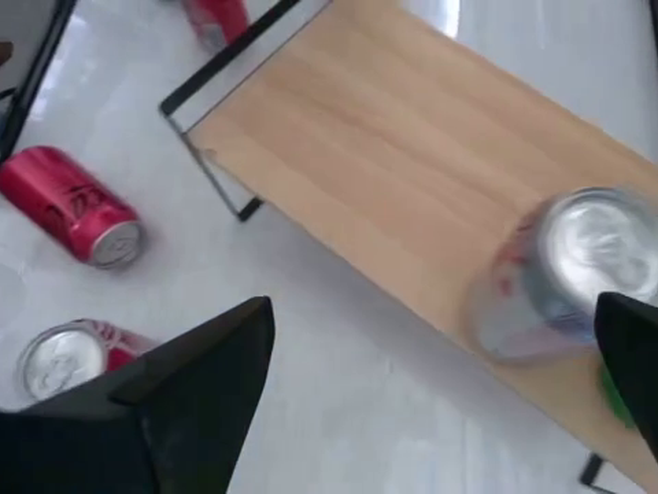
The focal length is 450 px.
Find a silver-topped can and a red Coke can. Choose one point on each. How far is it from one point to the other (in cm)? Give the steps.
Silver-topped can: at (82, 349), depth ≈ 28.6 cm
Red Coke can: at (45, 184), depth ≈ 38.1 cm
Offset in the image plane ≈ 15.6 cm
Depth offset = 38.1 - 28.6 = 9.5 cm
Straight-line distance = sqrt(offset in the image plane^2 + depth offset^2) = sqrt(15.6^2 + 9.5^2) = 18.3 cm
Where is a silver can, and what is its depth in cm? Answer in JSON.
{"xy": [594, 244], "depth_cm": 16.7}
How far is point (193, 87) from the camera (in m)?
0.289
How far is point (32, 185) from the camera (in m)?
0.381
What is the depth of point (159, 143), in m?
0.478
